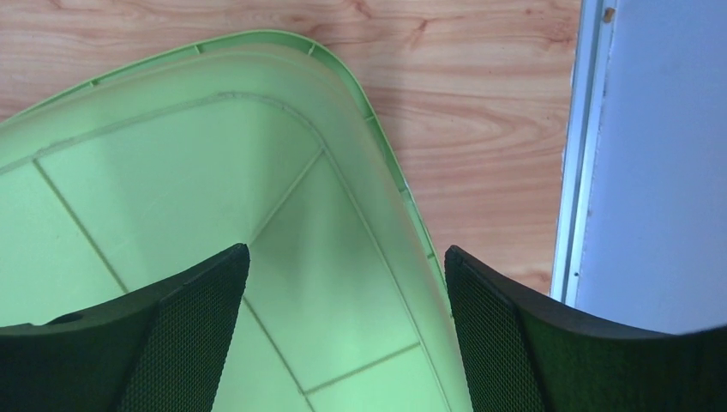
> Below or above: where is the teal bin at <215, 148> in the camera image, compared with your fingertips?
above
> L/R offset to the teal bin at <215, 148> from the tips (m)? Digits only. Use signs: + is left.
+0.05
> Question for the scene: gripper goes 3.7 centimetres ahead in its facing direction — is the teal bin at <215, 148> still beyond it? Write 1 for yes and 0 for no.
0
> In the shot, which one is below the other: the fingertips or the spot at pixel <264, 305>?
the spot at pixel <264, 305>
